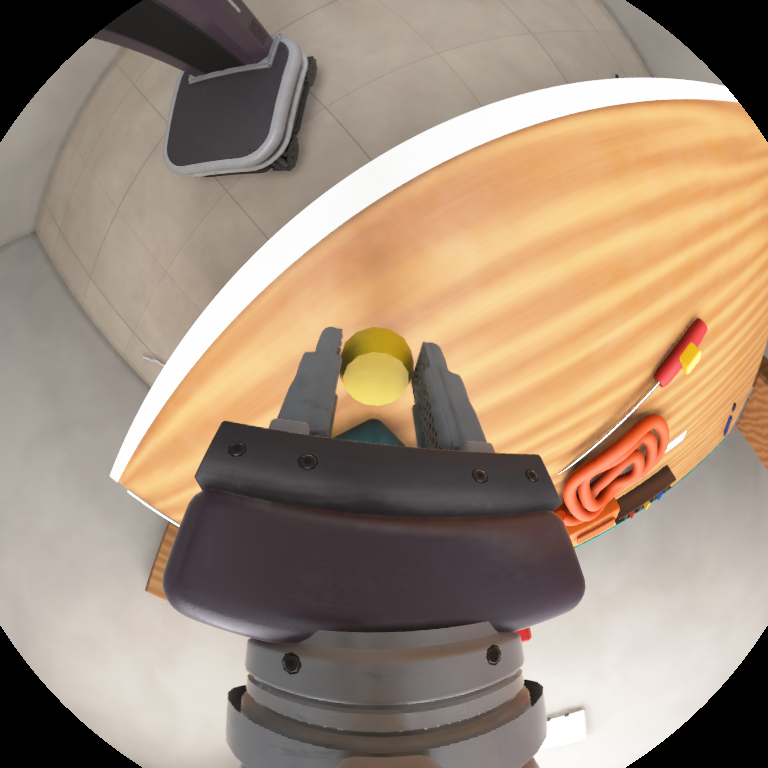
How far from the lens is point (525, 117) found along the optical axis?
104 mm

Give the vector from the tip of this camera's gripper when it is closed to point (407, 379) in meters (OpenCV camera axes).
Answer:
(0.016, 0.013, -0.004)

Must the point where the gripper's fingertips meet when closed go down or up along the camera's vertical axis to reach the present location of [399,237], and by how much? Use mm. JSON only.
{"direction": "up", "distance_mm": 86}

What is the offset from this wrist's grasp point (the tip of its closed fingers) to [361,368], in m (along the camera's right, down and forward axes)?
(-0.009, 0.007, -0.009)

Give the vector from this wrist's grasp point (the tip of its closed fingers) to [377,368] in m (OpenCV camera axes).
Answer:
(-0.001, 0.007, -0.009)

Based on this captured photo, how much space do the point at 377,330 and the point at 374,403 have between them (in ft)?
0.137

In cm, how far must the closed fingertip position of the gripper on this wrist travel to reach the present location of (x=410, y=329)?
7.0

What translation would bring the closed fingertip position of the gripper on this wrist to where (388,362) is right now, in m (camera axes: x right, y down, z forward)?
(0.005, 0.004, -0.011)

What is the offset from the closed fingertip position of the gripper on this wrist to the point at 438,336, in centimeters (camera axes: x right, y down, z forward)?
(4.7, -2.3, 6.4)

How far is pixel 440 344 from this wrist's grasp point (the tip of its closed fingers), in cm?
8.6

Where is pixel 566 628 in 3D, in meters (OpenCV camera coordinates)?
(0.888, 1.190, 0.726)

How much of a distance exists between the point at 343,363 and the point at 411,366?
1.47 inches

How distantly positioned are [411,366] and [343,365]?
0.037 metres

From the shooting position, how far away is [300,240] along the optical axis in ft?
0.535

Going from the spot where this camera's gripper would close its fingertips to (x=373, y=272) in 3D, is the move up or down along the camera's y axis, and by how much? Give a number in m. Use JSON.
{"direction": "up", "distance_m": 0.064}

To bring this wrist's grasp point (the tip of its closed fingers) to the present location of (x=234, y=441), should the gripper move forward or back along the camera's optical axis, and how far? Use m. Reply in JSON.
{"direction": "back", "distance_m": 0.094}

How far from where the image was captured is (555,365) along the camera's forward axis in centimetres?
23.5

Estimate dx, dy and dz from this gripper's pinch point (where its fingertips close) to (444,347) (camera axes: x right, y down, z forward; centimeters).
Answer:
(5.3, -1.5, 7.0)

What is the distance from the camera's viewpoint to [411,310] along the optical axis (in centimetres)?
20.3

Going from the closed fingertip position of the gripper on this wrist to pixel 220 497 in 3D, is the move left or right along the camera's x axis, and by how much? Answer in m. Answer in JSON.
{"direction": "left", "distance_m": 0.031}
